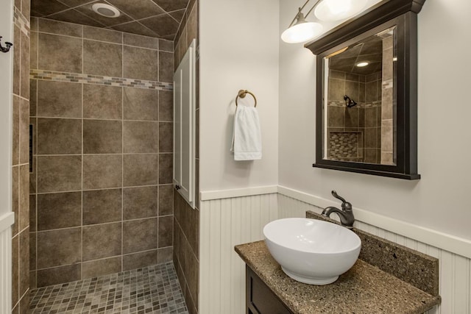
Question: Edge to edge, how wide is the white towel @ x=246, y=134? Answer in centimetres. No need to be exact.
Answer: around 17 cm

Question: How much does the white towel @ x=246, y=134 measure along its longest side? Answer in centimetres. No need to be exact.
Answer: around 33 cm

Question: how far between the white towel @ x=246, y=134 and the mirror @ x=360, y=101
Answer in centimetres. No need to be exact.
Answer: around 65 cm

